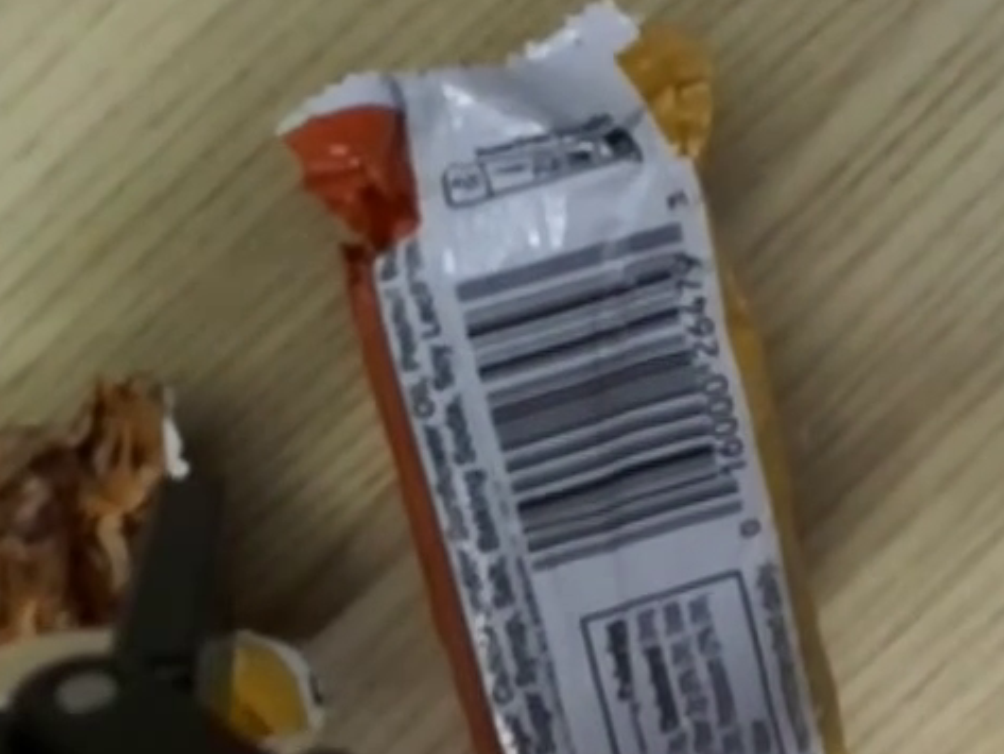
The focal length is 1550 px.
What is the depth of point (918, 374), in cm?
18.7
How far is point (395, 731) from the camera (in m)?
0.194
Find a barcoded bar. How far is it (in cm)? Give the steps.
Position in the image: (601, 459)
Edges: (409, 524), (757, 421)
Apparent size = sqrt((757 - 409)**2 + (524 - 421)**2) = 363 px
True size ~ 3.8 cm
Depth = focal length * true size / apparent size = 1550 * 3.8 / 363 = 16.2 cm
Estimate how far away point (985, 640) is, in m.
0.193
